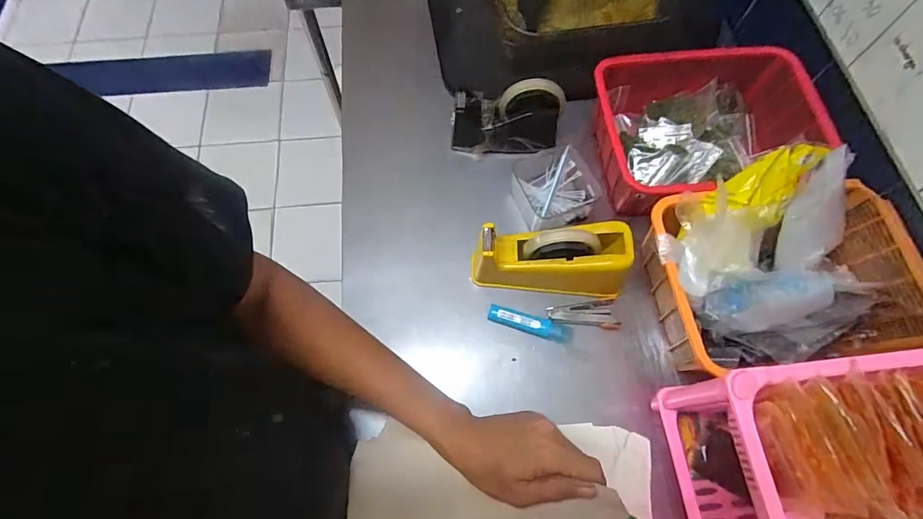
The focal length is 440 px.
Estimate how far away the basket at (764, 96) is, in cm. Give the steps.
Opposite edges: (597, 150), (808, 74)
Physical span ≈ 32.6 cm
Span in pixels = √((808 − 597)² + (150 − 74)²) = 224 px
Distance = focal length × physical span ÷ span in pixels = 440 × 32.6 ÷ 224 = 64.0 cm
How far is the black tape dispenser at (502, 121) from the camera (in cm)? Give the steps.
Opposite edges: (452, 115), (562, 111)
Physical span ≈ 16.2 cm
Span in pixels = √((562 − 452)² + (115 − 111)²) = 110 px
Distance = focal length × physical span ÷ span in pixels = 440 × 16.2 ÷ 110 = 64.8 cm
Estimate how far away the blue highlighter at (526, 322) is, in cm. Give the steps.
Opposite edges: (487, 311), (566, 334)
Physical span ≈ 10.7 cm
Span in pixels = √((566 − 487)² + (334 − 311)²) = 82 px
Distance = focal length × physical span ÷ span in pixels = 440 × 10.7 ÷ 82 = 57.4 cm
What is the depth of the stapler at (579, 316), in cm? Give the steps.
Opposite edges: (546, 314), (613, 314)
Physical span ≈ 8.7 cm
Span in pixels = 613 − 546 = 67 px
Distance = focal length × physical span ÷ span in pixels = 440 × 8.7 ÷ 67 = 57.1 cm
